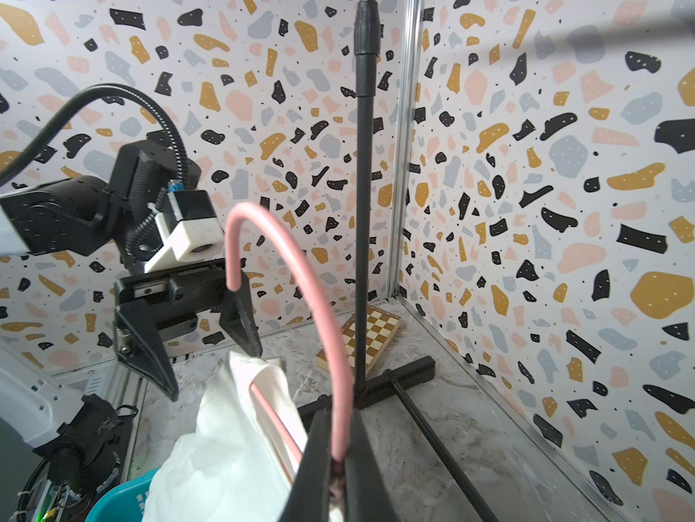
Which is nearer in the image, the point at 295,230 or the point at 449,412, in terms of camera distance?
the point at 449,412

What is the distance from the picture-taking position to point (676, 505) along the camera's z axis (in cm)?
42.4

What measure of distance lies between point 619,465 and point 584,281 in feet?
0.91

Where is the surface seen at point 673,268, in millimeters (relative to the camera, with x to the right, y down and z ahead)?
(414, 9, 386)

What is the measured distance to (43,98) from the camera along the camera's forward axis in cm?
51.0

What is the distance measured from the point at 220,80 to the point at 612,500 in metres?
1.02

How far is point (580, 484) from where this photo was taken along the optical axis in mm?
514

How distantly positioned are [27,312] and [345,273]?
76.9 cm

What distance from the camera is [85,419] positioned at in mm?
431

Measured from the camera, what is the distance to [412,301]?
3.071 ft

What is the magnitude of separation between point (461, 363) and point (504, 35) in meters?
0.65

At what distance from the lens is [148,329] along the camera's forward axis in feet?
0.75

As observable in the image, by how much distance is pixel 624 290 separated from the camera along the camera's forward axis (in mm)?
435

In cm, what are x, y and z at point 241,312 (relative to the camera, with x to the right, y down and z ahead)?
(-10.6, 4.8, 28.6)

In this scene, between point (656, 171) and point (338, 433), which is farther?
point (656, 171)

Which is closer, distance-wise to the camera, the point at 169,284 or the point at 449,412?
the point at 169,284

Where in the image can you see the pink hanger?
[342,384]

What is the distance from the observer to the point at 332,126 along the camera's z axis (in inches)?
29.07
